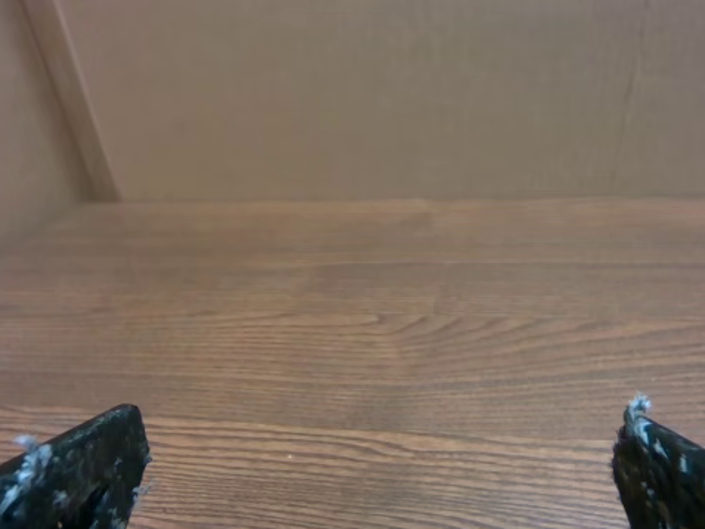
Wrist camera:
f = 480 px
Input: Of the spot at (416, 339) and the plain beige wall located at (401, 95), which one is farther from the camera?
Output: The plain beige wall located at (401, 95).
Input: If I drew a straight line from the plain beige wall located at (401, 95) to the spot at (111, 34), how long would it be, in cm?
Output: 36.5 cm.
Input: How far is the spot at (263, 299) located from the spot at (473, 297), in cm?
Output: 19.3 cm.
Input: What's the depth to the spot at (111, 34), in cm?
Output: 60.8 cm.
